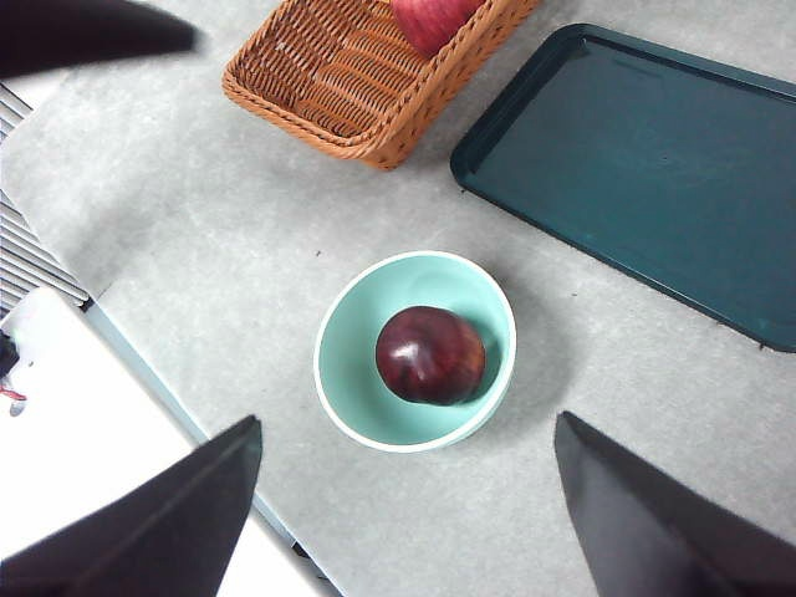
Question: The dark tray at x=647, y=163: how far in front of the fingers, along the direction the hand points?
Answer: That'd be 27.5 centimetres.

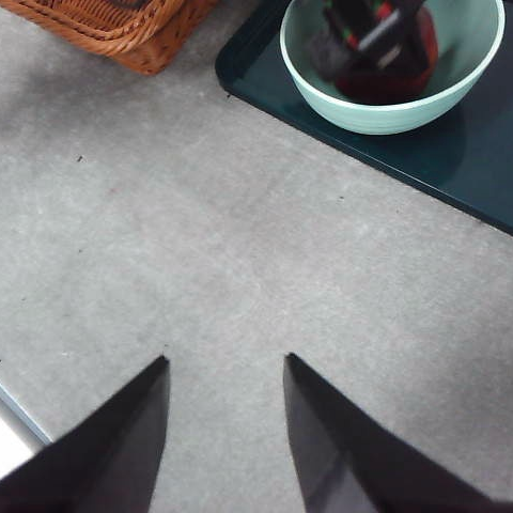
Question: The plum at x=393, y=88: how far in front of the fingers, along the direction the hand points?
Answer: That'd be 19.8 centimetres.

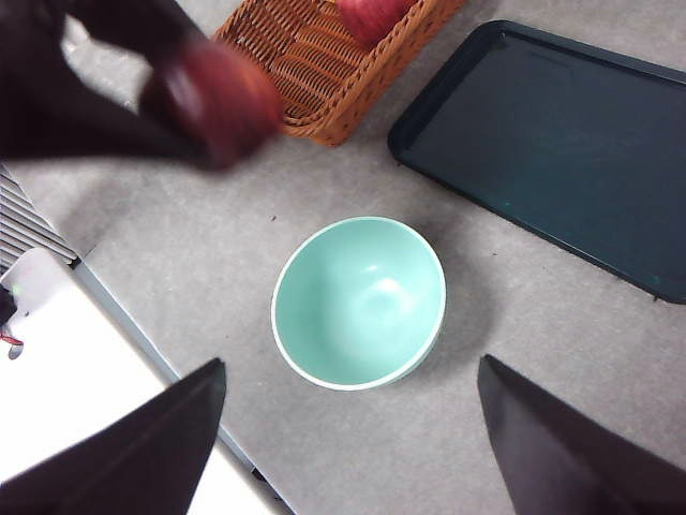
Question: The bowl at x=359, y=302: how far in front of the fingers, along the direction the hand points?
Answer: That'd be 22.9 centimetres.

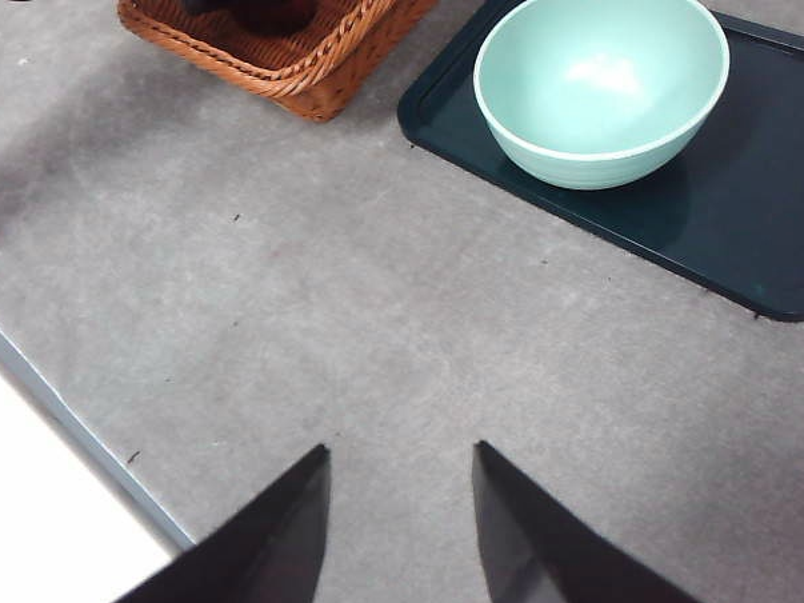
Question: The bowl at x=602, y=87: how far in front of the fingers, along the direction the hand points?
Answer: That'd be 27.7 centimetres.

